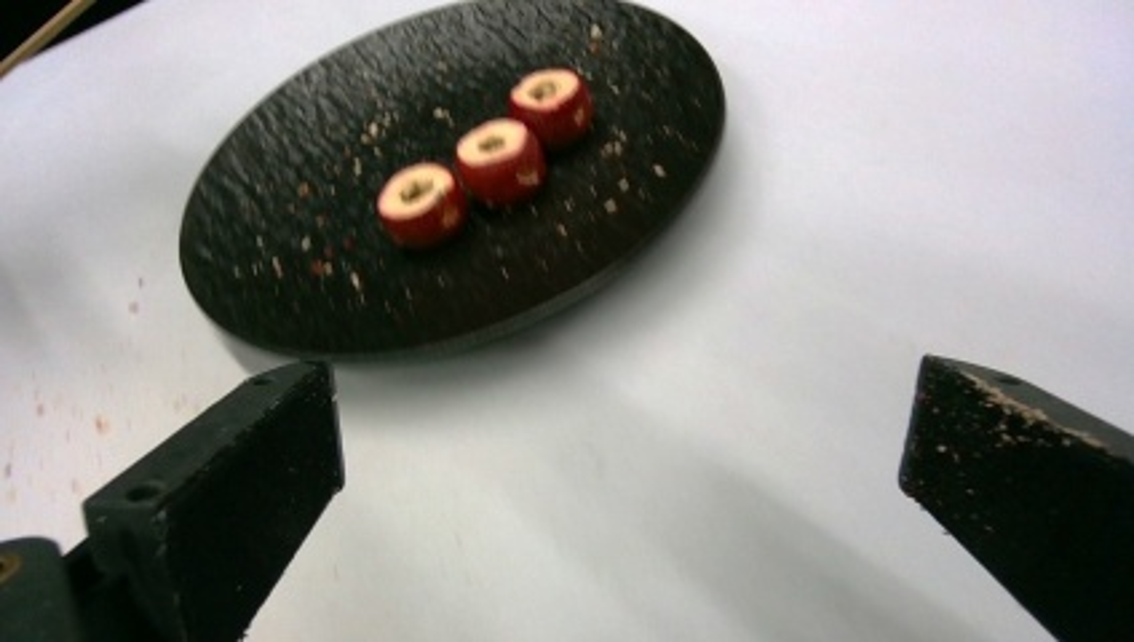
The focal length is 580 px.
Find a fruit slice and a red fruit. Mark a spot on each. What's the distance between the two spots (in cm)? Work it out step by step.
Fruit slice: pixel (501, 167), depth ≈ 19.4 cm
Red fruit: pixel (423, 207), depth ≈ 18.9 cm
Offset in the image plane ≈ 2.9 cm
Depth offset = 19.4 - 18.9 = 0.5 cm
Total distance = √(offset in the image plane² + depth offset²) = √(2.9² + 0.5²) = 2.9 cm
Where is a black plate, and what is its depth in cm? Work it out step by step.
Position in the image: (300, 279)
Opposite edges: (184, 277), (718, 77)
Size in pixels = √((718 - 184)² + (277 - 77)²) = 570 px
Real size ≈ 20.0 cm
Distance = focal length · real size / size in pixels = 580 · 20.0 / 570 = 20.4 cm
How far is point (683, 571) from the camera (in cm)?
13.5
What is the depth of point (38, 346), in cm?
23.1
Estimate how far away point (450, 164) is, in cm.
23.0
